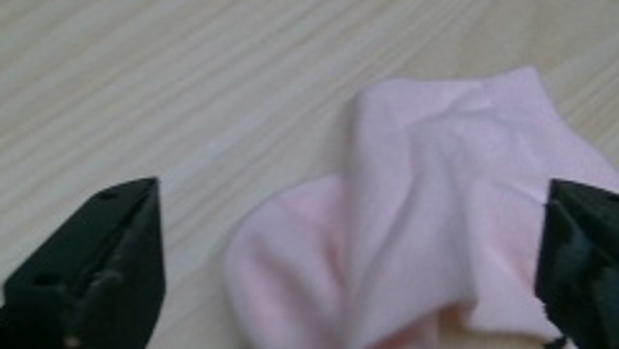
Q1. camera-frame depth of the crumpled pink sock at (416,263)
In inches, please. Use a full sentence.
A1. Measured from the camera, the crumpled pink sock at (416,263) is 4.6 in away.

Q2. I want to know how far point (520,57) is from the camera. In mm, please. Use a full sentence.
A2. Relative to the camera, point (520,57) sits at a depth of 190 mm.

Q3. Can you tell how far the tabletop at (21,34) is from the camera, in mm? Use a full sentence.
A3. In this image, the depth of the tabletop at (21,34) is roughly 180 mm.

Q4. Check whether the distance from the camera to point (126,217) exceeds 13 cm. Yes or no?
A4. no

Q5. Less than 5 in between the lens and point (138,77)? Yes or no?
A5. no

